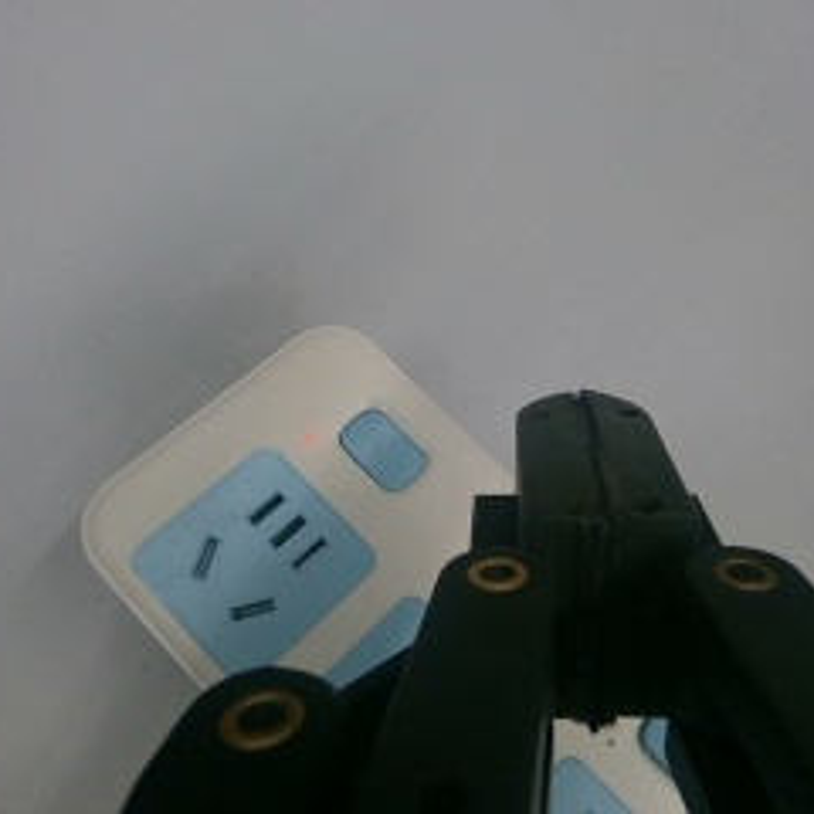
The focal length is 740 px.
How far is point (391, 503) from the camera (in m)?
0.150
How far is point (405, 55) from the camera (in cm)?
23.5
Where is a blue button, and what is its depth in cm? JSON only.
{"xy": [384, 449], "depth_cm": 15.4}
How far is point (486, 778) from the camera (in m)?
0.049
